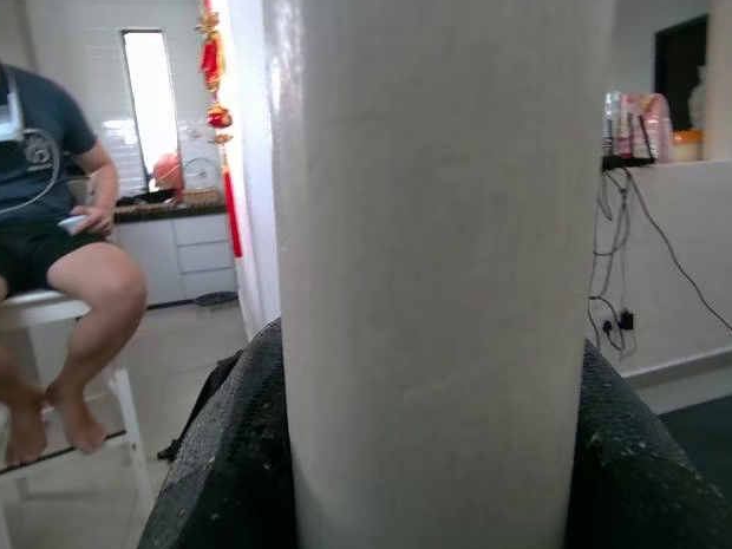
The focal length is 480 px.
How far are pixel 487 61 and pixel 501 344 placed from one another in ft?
0.10

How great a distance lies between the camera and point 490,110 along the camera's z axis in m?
0.05

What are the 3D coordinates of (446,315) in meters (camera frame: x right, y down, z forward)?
(0.009, 0.005, 0.053)

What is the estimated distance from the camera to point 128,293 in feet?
3.57

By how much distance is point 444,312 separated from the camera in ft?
0.17

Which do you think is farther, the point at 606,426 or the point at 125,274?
the point at 125,274

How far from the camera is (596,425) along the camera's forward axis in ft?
0.20

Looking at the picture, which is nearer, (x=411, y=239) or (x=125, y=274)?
(x=411, y=239)

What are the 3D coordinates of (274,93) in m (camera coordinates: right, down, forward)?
(-0.012, -0.023, 0.060)

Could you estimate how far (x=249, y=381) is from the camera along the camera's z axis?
0.07 meters

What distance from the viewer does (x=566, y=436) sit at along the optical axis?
5.7cm

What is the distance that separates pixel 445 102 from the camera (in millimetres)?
52

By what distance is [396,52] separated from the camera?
0.05m

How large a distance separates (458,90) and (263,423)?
47 mm

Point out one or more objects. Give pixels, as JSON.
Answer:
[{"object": "white leg", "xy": [437, 260]}]

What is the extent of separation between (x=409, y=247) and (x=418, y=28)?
0.02 metres

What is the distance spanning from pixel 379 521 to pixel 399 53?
0.05 m
